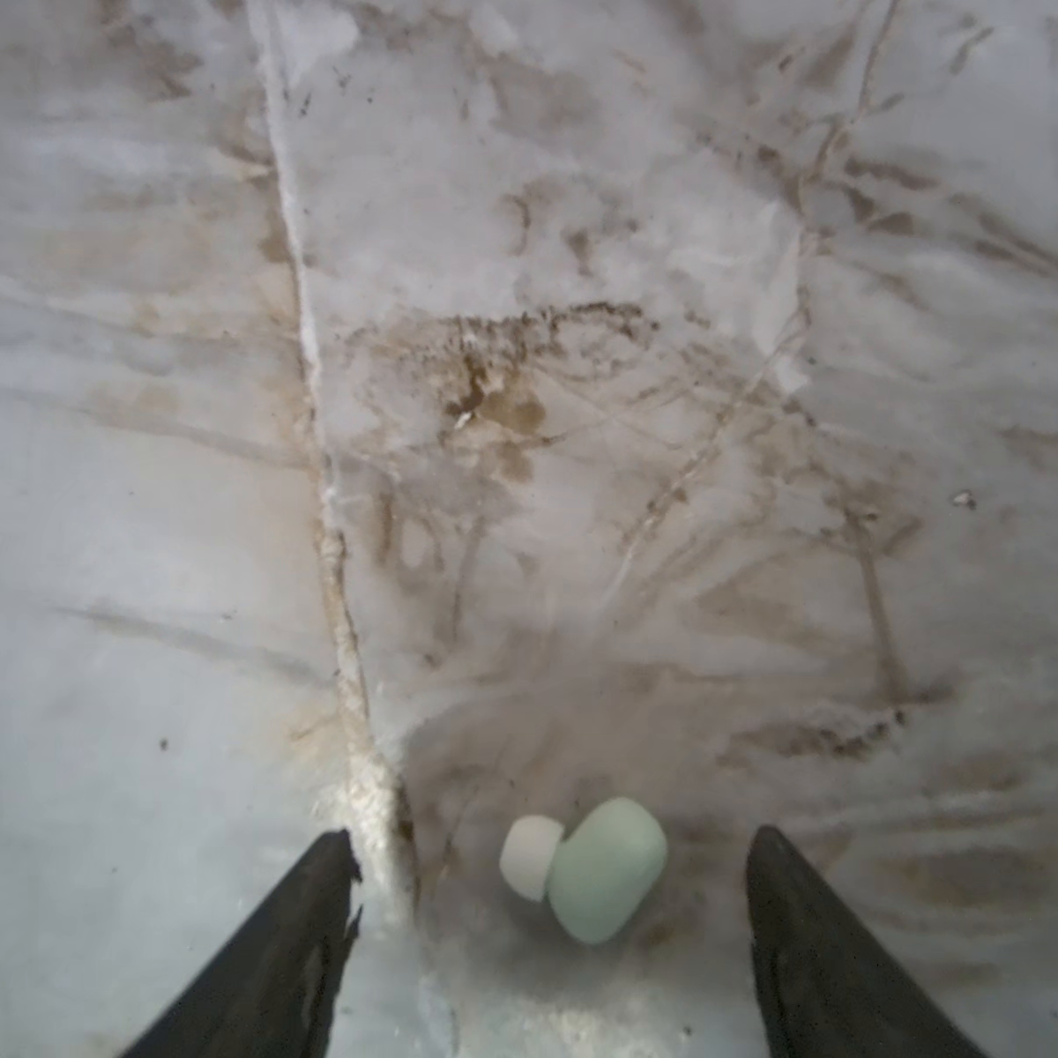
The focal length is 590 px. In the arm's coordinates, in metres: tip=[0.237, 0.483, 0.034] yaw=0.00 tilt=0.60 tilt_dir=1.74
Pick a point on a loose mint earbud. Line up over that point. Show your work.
Loose mint earbud: at (605, 870)
Going straight down, the gripper lands at: (546, 852)
Error right in the image ≈ 0.009 m
Error up in the image ≈ -0.001 m
Image right, in the arm's axes = (cos(yaw), sin(yaw)) = (cos(0.00), sin(0.00)) = (1.000, 0.000)
Image up, in the arm's axes = (-sin(yaw), cos(yaw)) = (0.000, 1.000)
Move = error right × image right + error up × image up = 0.009 × (1.000, 0.000) + (-0.001) × (0.000, 1.000) = (0.009, -0.001) m
Goal = tip + move = (0.237, 0.483) + (0.009, -0.001) = (0.246, 0.482) m
Distance to move = √(0.009² + (-0.001)²) = 0.009 m
Lined up to begin with (within 0.02 m)? 0.009 < 0.02, so yes
